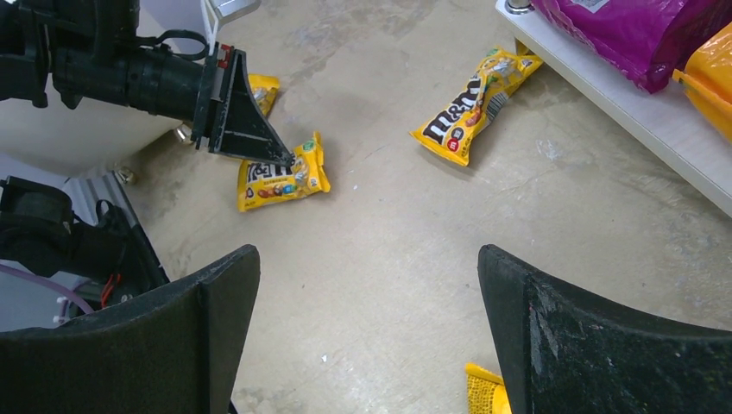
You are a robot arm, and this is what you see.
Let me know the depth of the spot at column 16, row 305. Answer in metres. Maybe 0.581 metres.
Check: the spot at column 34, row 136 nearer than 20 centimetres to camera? No
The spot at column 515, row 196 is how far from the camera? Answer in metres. Around 0.307 metres.
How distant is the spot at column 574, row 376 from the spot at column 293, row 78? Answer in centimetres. It's about 50.2 centimetres.
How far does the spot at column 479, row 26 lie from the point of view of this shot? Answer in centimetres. Roughly 39.7 centimetres from the viewpoint.
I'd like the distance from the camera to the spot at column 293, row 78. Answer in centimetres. 50.6 centimetres from the camera.
